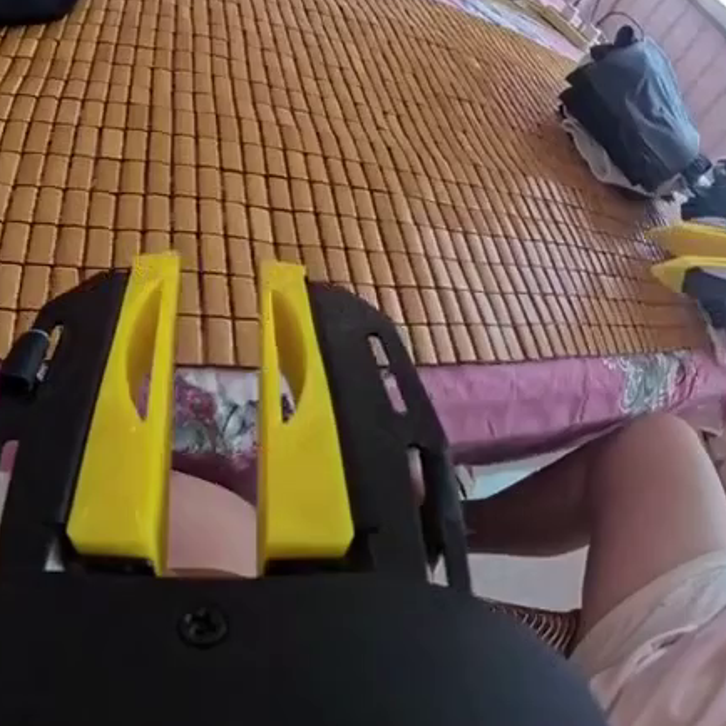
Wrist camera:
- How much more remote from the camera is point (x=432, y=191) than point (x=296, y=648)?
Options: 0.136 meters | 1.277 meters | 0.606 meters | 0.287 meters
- 0.606 meters
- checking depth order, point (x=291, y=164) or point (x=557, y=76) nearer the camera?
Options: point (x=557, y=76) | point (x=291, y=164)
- point (x=291, y=164)
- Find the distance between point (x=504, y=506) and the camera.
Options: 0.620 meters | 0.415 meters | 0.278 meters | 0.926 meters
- 0.926 meters
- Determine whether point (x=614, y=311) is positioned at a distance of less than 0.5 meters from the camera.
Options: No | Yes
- No
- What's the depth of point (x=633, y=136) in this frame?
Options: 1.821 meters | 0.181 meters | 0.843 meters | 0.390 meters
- 0.843 meters
